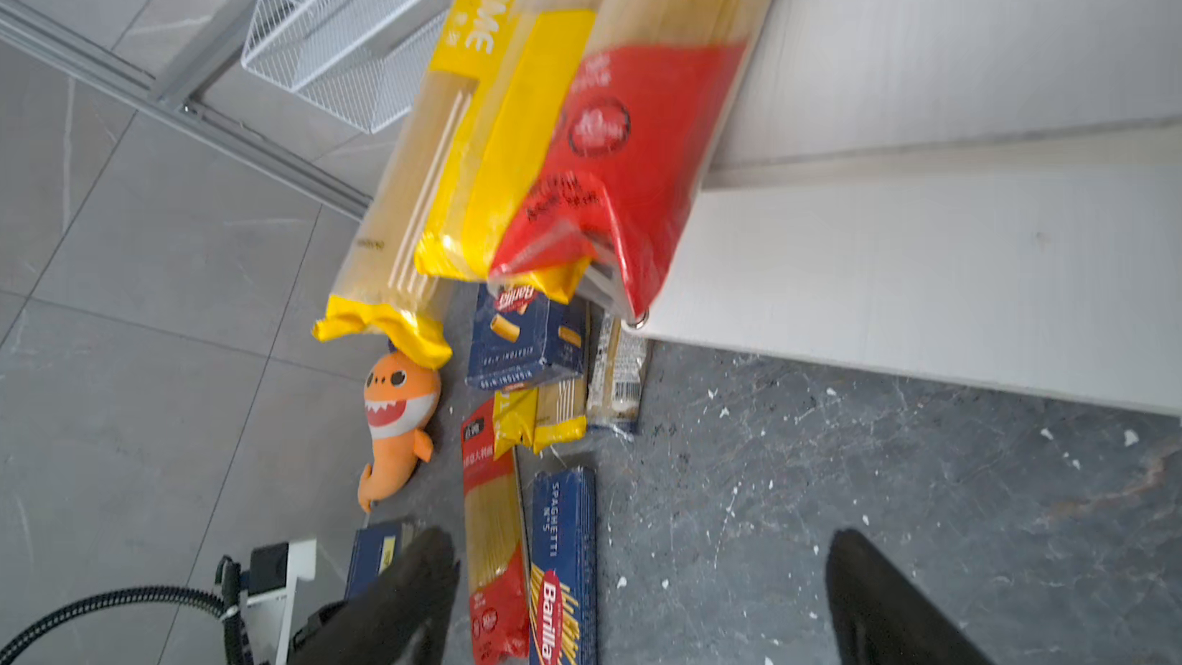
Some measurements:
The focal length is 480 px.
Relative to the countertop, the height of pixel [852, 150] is 0.349 m.
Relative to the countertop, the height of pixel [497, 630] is 0.036 m.
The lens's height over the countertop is 0.495 m.
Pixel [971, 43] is 0.349 m above the countertop.
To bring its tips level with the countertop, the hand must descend 0.404 m.
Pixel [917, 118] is 0.349 m above the countertop.
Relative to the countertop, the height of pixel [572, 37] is 0.376 m.
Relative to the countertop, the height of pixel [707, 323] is 0.066 m.
